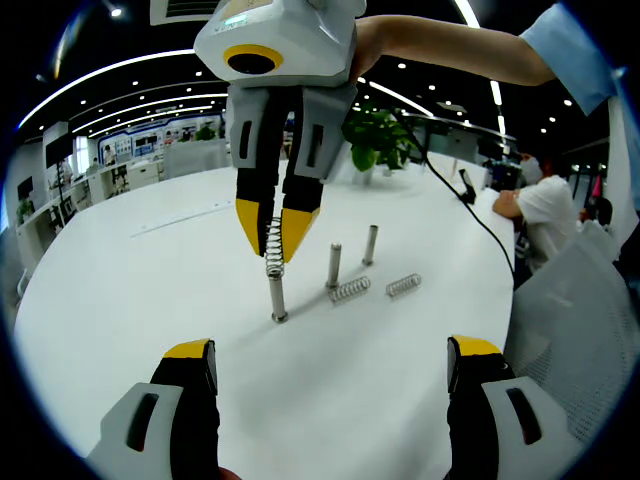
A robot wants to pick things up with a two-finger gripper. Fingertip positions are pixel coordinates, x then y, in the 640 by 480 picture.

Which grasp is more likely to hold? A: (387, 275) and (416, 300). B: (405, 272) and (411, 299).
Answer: A

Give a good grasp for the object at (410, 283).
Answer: [[380, 294], [423, 279]]

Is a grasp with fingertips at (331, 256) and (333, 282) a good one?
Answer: Yes

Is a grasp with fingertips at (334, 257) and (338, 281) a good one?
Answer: Yes

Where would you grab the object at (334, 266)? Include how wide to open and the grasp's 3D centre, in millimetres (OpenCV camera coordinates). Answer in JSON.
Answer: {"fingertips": [[326, 255], [341, 283]], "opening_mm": 53, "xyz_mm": [5, 28, 242]}

